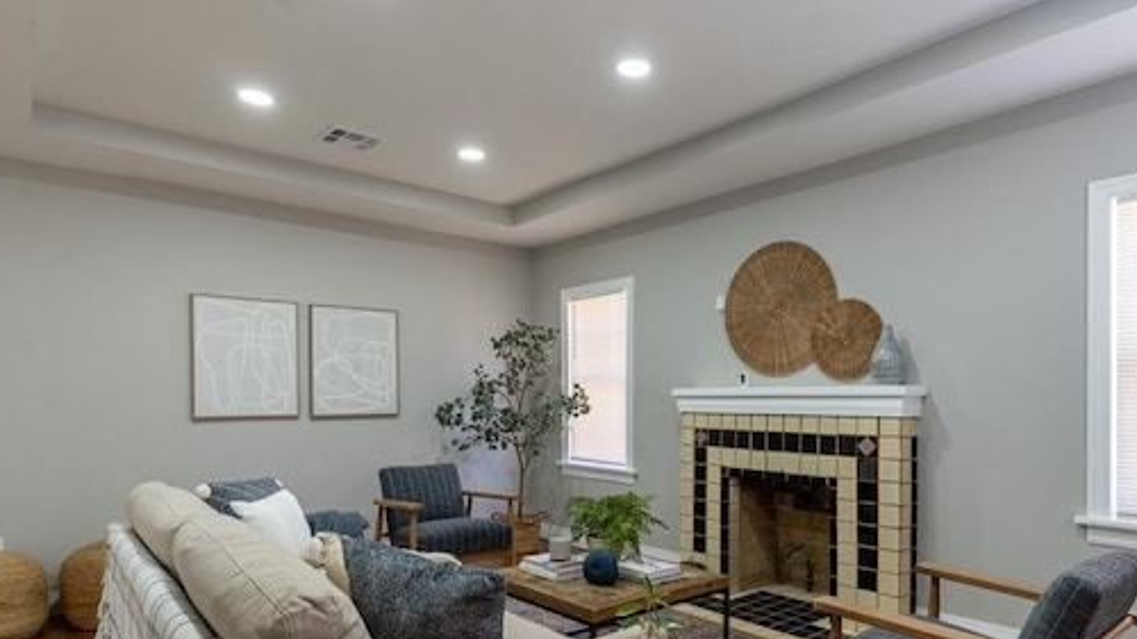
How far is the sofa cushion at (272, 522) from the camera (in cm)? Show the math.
Edges: (230, 504), (309, 554)
True size ≈ 40.3 cm
Size in the image = √((309 − 230)² + (554 − 504)²) = 93 px
Focal length ≈ 690 px
Distance = focal length × true size ÷ size in the image = 690 × 40.3 ÷ 93 = 299.0 cm
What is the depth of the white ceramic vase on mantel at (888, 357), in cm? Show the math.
Edges: (889, 324), (885, 384)
True size ≈ 32.1 cm
Size in the image = √((889 − 885)² + (384 − 324)²) = 60 px
Distance = focal length × true size ÷ size in the image = 690 × 32.1 ÷ 60 = 369.1 cm
